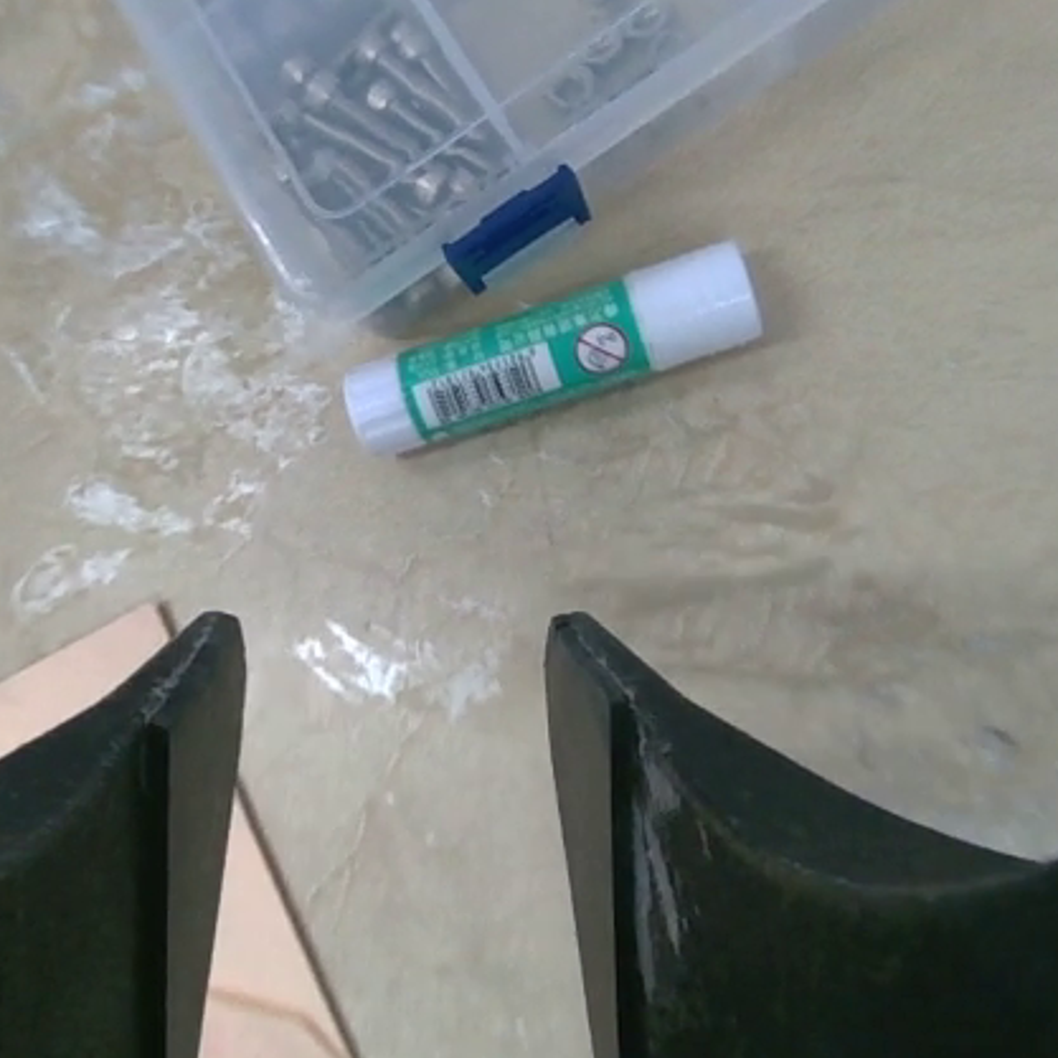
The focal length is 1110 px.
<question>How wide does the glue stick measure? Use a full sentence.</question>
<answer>The span of the glue stick from edge to edge is 0.7 inches.</answer>
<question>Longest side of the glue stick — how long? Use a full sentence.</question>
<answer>The true length of the glue stick, not its pixel size, is 3.2 inches.</answer>
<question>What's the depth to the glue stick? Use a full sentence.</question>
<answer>The glue stick is at a depth of 8.1 inches.</answer>
